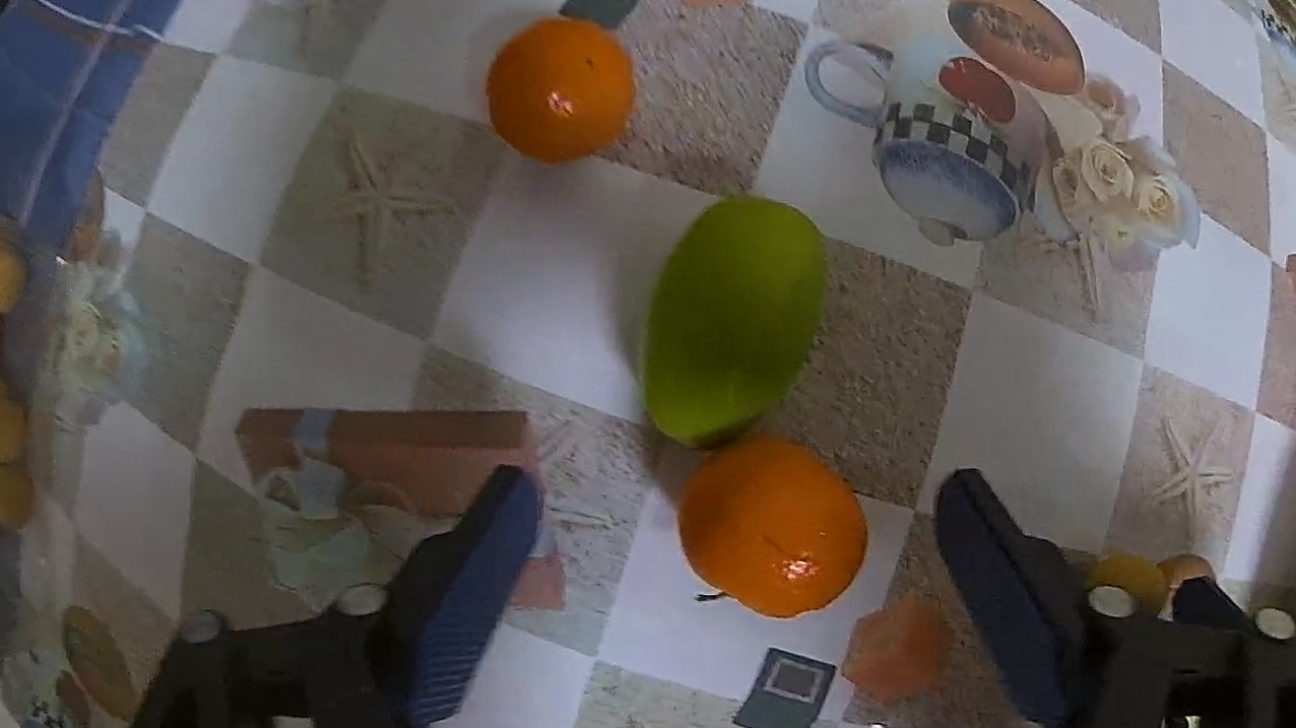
Not the length, the width: how wide is the green fruit at pixel [735, 306]?
A: 2 centimeters
B: 3 centimeters
C: 7 centimeters
D: 1 centimeter
=> B
real length of the green fruit at pixel [735, 306]?
A: 5 centimeters
B: 9 centimeters
C: 16 centimeters
D: 3 centimeters
=> A
Guess how far the green fruit at pixel [735, 306] is from the lens.
A: 13 centimeters
B: 20 centimeters
=> A
